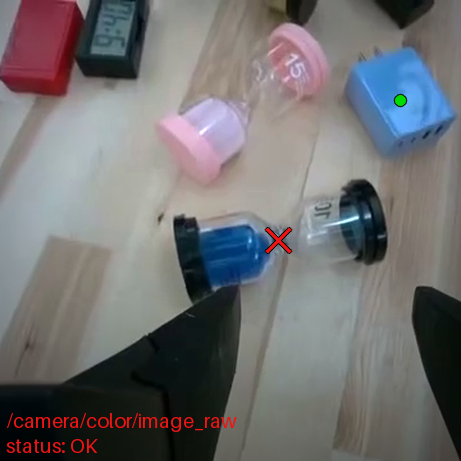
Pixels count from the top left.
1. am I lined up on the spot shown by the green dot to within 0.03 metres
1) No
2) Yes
1) No
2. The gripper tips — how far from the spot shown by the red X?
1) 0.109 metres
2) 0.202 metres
1) 0.109 metres
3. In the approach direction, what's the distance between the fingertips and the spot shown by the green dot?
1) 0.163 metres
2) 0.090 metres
1) 0.163 metres
